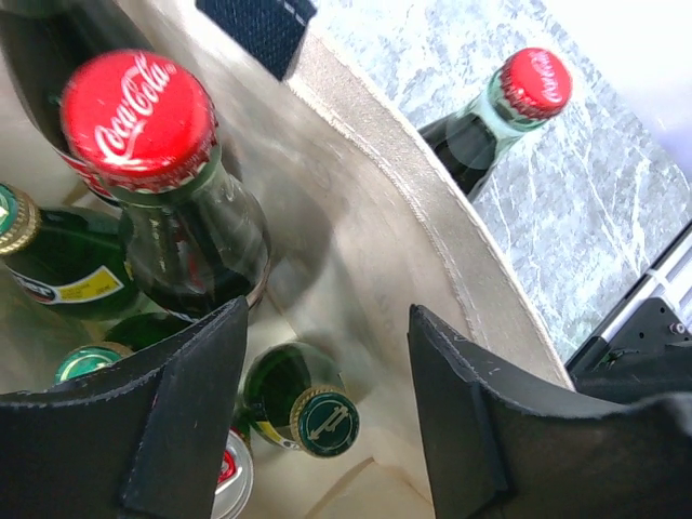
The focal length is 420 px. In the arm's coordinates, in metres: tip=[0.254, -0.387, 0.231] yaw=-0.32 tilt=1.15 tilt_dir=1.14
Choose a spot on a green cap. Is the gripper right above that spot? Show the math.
Green cap: at (324, 422)
Where the gripper would land: (283, 339)
Error right in the image ≈ 0.006 m
Error up in the image ≈ -0.040 m
Image right, in the arm's axes = (cos(yaw), sin(yaw)) = (cos(-0.32), sin(-0.32)) = (0.949, -0.315)
Image up, in the arm's axes = (-sin(yaw), cos(yaw)) = (0.315, 0.949)
Move = error right × image right + error up × image up = 0.006 × (0.949, -0.315) + (-0.040) × (0.315, 0.949) = (-0.007, -0.040) m
Goal = tip + move = (0.254, -0.387) + (-0.007, -0.040) = (0.247, -0.427) m
Distance to move = √((-0.007)² + (-0.040)²) = 0.041 m
Lined up (within 0.02 m)? 0.041 ≥ 0.02, so no
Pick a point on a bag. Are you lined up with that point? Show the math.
Bag: at (390, 215)
Where the gripper would land: (283, 339)
Error right in the image ≈ 0.018 m
Error up in the image ≈ 0.032 m
Image right, in the arm's axes = (cos(yaw), sin(yaw)) = (cos(-0.32), sin(-0.32)) = (0.949, -0.315)
Image up, in the arm's axes = (-sin(yaw), cos(yaw)) = (0.315, 0.949)
Move = error right × image right + error up × image up = 0.018 × (0.949, -0.315) + 0.032 × (0.315, 0.949) = (0.027, 0.025) m
Goal = tip + move = (0.254, -0.387) + (0.027, 0.025) = (0.281, -0.362) m
Distance to move = √(0.027² + 0.025²) = 0.037 m
Lined up (within 0.02 m)? 0.037 ≥ 0.02, so no
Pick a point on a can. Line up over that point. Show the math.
Can: at (234, 476)
Where the gripper would land: (283, 339)
Error right in the image ≈ -0.027 m
Error up in the image ≈ -0.071 m
Image right, in the arm's axes = (cos(yaw), sin(yaw)) = (cos(-0.32), sin(-0.32)) = (0.949, -0.315)
Image up, in the arm's axes = (-sin(yaw), cos(yaw)) = (0.315, 0.949)
Move = error right × image right + error up × image up = -0.027 × (0.949, -0.315) + (-0.071) × (0.315, 0.949) = (-0.048, -0.059) m
Goal = tip + move = (0.254, -0.387) + (-0.048, -0.059) = (0.206, -0.446) m
Distance to move = √((-0.048)² + (-0.059)²) = 0.076 m
Lined up before the move (within 0.02 m)? 0.076 ≥ 0.02, so no
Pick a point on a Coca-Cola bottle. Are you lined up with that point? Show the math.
Coca-Cola bottle: at (141, 119)
Where the gripper would land: (283, 339)
Error right in the image ≈ -0.051 m
Error up in the image ≈ 0.024 m
Image right, in the arm's axes = (cos(yaw), sin(yaw)) = (cos(-0.32), sin(-0.32)) = (0.949, -0.315)
Image up, in the arm's axes = (-sin(yaw), cos(yaw)) = (0.315, 0.949)
Move = error right × image right + error up × image up = -0.051 × (0.949, -0.315) + 0.024 × (0.315, 0.949) = (-0.041, 0.039) m
Goal = tip + move = (0.254, -0.387) + (-0.041, 0.039) = (0.213, -0.348) m
Distance to move = √((-0.041)² + 0.039²) = 0.057 m
Lined up (within 0.02 m)? 0.057 ≥ 0.02, so no
